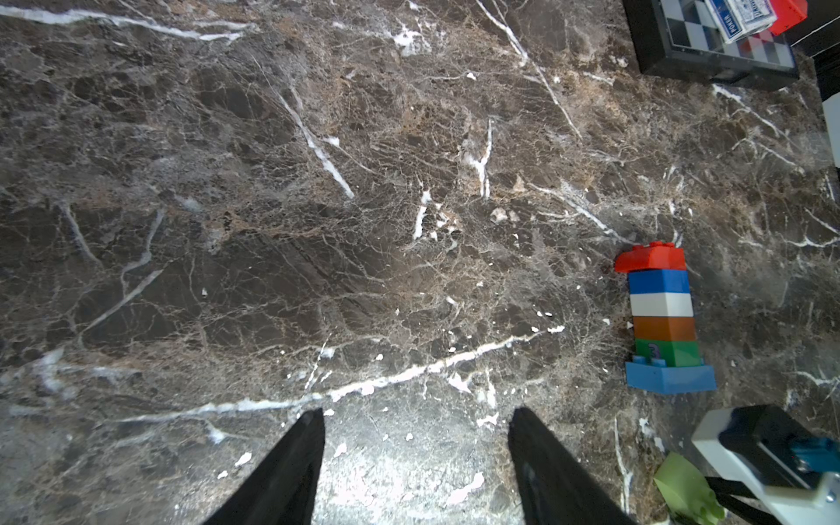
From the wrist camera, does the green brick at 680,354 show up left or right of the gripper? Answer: Right.
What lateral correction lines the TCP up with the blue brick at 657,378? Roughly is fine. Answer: Right: 8in.
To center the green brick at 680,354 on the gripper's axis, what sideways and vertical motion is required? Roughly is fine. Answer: Right: 9in; down: 4in.
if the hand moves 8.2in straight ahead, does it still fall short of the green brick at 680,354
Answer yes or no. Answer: No.
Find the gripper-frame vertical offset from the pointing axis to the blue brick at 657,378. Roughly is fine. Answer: Down: 4in.
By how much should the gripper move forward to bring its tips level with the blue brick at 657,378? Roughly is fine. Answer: Roughly 4in.
